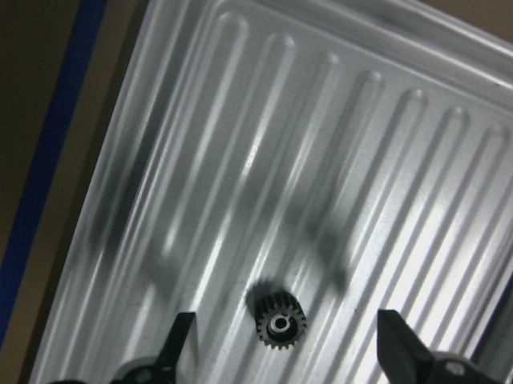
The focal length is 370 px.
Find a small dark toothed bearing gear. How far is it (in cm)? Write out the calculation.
Position in the image: (280, 318)
Opposite edges: (268, 295), (289, 344)
Apparent size = √((289 − 268)² + (344 − 295)²) = 53 px
Real size ≈ 2.2 cm
Depth = focal length × real size ÷ apparent size = 370 × 2.2 ÷ 53 = 15.4 cm
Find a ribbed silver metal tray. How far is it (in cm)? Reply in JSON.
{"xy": [316, 148], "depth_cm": 15.8}
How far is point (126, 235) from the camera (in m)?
0.159
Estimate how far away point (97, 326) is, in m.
0.164
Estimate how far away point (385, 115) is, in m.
0.157
